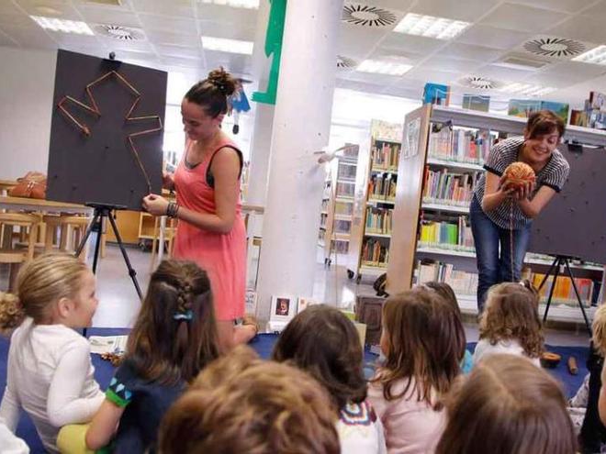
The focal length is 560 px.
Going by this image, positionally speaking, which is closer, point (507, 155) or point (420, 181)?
point (507, 155)

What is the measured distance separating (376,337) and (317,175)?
1084 mm

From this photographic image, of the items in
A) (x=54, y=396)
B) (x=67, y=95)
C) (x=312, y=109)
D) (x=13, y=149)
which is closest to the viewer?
(x=54, y=396)

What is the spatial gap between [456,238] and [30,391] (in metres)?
3.87

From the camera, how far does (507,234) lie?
2.69m

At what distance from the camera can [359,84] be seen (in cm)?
948

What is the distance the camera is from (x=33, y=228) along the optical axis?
4.15m

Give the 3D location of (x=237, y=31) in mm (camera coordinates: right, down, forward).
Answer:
(-824, -2464, 7104)

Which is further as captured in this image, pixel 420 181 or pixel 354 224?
pixel 354 224

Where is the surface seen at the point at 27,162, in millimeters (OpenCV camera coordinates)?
(-4279, -998, 8911)

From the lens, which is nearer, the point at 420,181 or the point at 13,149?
the point at 420,181

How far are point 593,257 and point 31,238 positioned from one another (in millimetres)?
3879

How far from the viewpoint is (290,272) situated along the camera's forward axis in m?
3.63

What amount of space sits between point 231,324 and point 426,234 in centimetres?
309

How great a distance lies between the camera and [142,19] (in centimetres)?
694

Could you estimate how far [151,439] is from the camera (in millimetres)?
1291

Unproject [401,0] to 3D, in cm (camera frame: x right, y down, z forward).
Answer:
(100, -229, 562)

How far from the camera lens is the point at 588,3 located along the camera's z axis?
5.15 metres

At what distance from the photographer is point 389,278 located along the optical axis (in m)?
4.90

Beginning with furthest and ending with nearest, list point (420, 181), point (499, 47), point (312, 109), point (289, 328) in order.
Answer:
point (499, 47), point (420, 181), point (312, 109), point (289, 328)

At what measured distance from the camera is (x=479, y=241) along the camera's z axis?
2713 millimetres

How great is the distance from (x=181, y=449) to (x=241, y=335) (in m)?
1.64

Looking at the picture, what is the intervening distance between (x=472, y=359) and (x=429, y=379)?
786 mm
